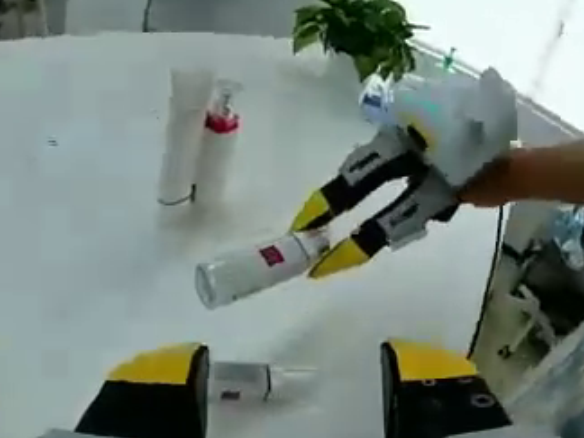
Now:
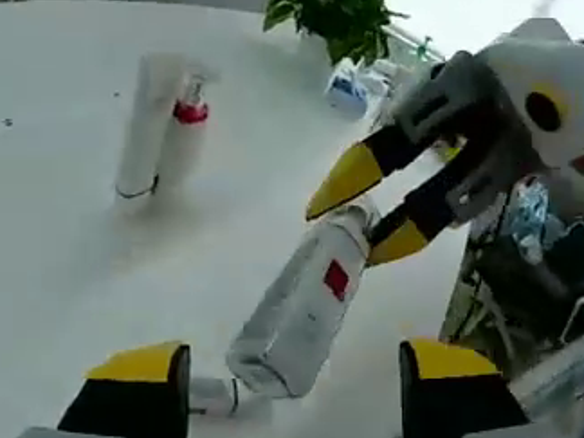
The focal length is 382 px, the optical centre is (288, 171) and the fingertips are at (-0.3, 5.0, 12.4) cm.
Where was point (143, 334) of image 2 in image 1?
[183, 326]
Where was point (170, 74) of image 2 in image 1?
[198, 86]
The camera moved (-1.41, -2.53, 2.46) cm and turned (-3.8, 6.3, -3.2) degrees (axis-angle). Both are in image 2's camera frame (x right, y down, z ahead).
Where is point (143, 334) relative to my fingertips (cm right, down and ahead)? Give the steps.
Match in image 1: (183, 326)
Lens distortion: too large to triangulate
Estimated depth ≈ 28.6 cm
Right of the camera ≈ -12.3 cm
Down from the camera ≈ 13.8 cm
From the fingertips = (right, down, depth) − fingertips = (-12.3, 13.8, 28.6) − (-0.3, 5.0, 12.4) = (-12.0, 8.8, 16.2) cm
If I closed now, would that point be between the fingertips? no
